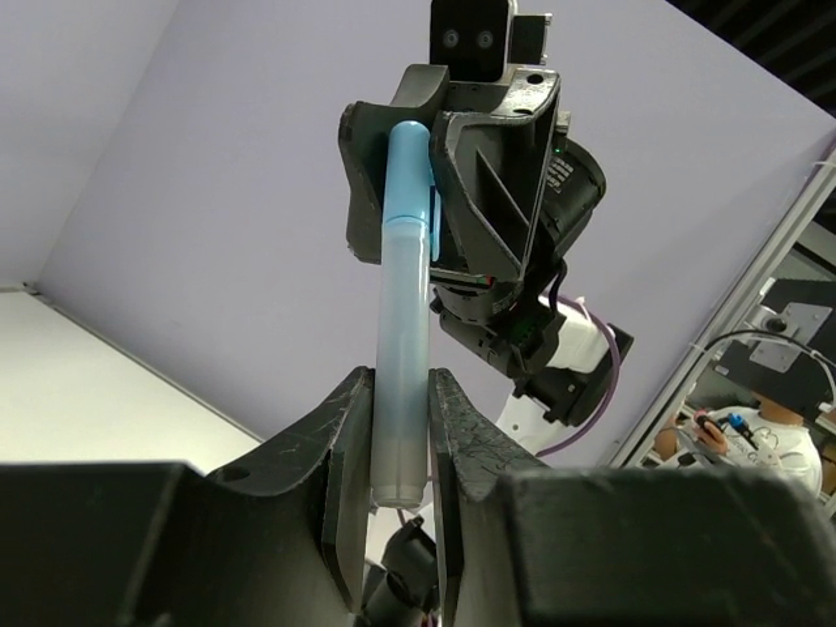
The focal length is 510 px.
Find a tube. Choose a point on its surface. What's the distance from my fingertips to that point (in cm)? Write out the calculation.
Where the fingertips would meet: pixel (401, 376), depth ≈ 14.9 cm
Tube: pixel (401, 375), depth ≈ 13.1 cm
Ahead = object depth − fingertip depth = 13.1 − 14.9 = -1.8 cm
Right of the fingertips ≈ 0.1 cm
Down from the fingertips ≈ -0.2 cm
Total distance = √(ahead² + right² + down²) = √((-1.8)² + 0.1² + (-0.2)²) = 1.8 cm
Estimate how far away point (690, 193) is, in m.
0.795
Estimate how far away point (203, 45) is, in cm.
83.3
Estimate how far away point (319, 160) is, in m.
0.840
